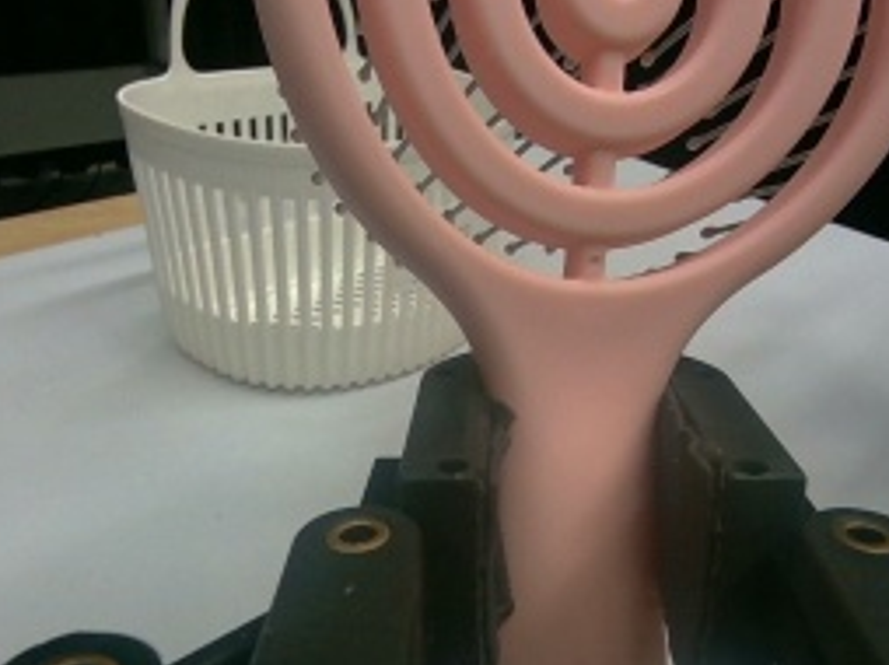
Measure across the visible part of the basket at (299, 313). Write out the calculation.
True size ~ 13.8 cm
Edges: (133, 84), (353, 383)
Size in pixels = sqrt((353 - 133)**2 + (383 - 84)**2) = 371 px
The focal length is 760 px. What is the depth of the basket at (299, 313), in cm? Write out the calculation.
Depth = focal length * true size / size in pixels = 760 * 13.8 / 371 = 28.3 cm
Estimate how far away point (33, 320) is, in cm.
33.2
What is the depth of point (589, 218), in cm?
7.6
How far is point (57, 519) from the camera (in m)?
0.24
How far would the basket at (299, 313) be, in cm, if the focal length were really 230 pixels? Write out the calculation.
Depth = focal length * true size / size in pixels = 230 * 13.8 / 371 = 8.6 cm
